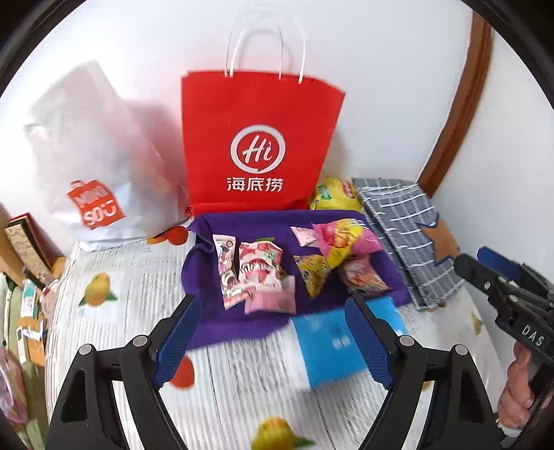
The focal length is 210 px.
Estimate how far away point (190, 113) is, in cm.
23.4
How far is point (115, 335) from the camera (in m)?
0.22
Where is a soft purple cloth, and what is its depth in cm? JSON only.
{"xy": [220, 325], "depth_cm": 23.5}
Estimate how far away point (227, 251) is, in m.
0.34
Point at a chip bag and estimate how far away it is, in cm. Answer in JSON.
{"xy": [314, 269], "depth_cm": 30.6}
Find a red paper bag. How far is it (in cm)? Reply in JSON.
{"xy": [256, 132], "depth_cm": 28.0}
